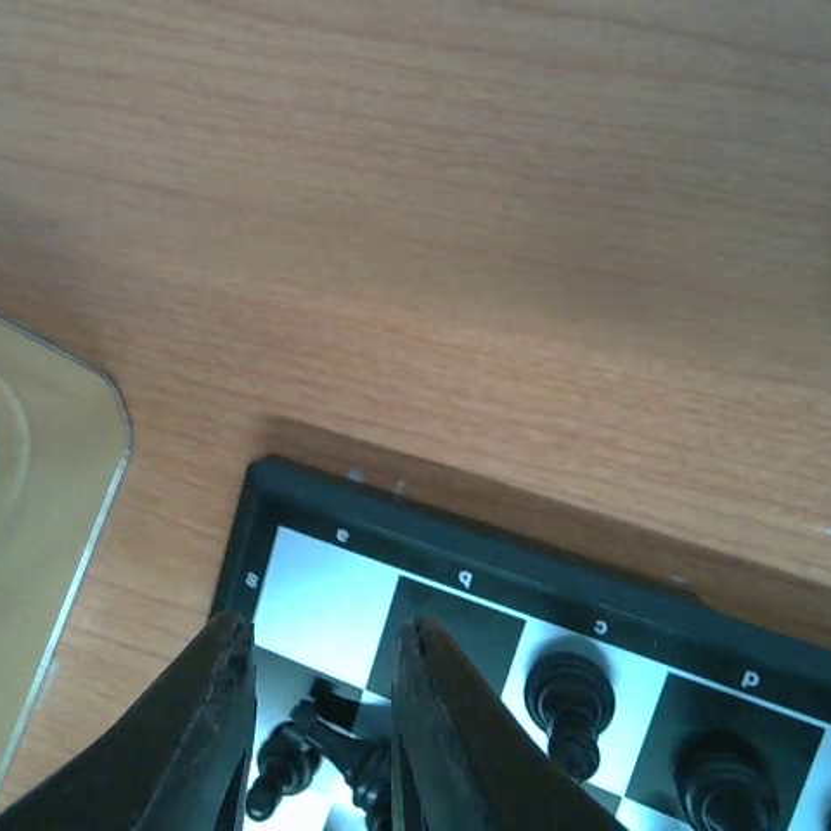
**Question:** Hey, how wide's the black pawn at (570, 696)? In cm, please. Just the number.
**Answer:** 1.7

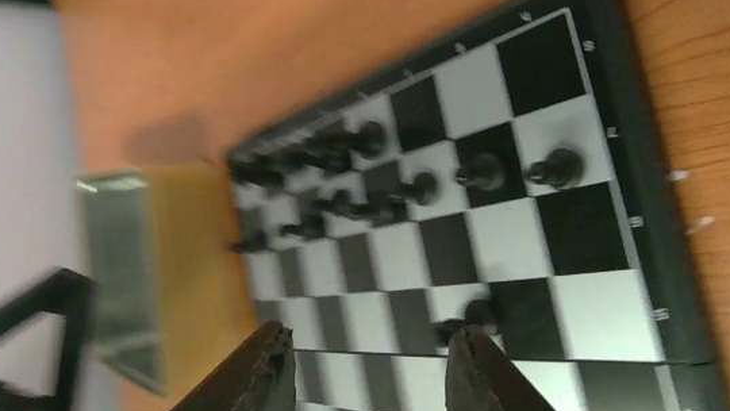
**Question:** Hey, how wide's the small black pawn at (560, 171)? In cm, please. Just the number.
**Answer:** 1.3

